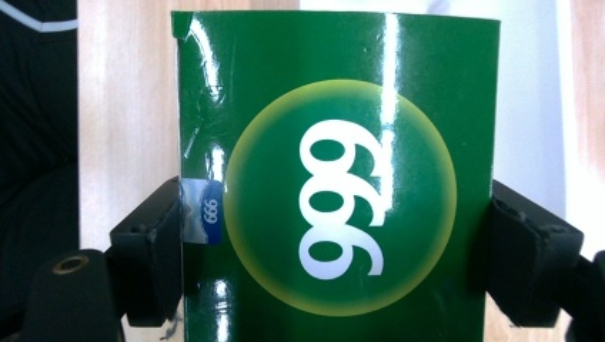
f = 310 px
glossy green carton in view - Yep
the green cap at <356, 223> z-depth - Can't see any green cap
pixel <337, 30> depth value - 7.3cm
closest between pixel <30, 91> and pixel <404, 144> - Pixel <404, 144>
